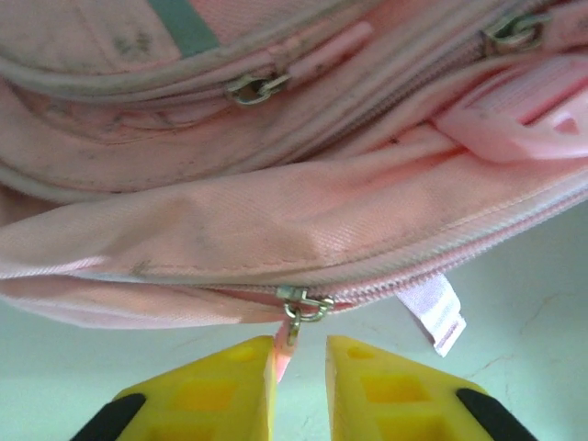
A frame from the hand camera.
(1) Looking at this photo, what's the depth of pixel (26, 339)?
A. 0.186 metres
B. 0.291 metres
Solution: A. 0.186 metres
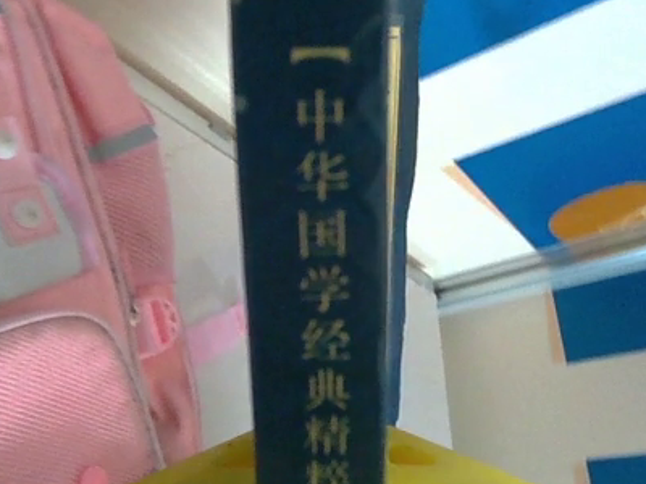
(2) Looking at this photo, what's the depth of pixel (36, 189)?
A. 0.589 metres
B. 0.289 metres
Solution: B. 0.289 metres
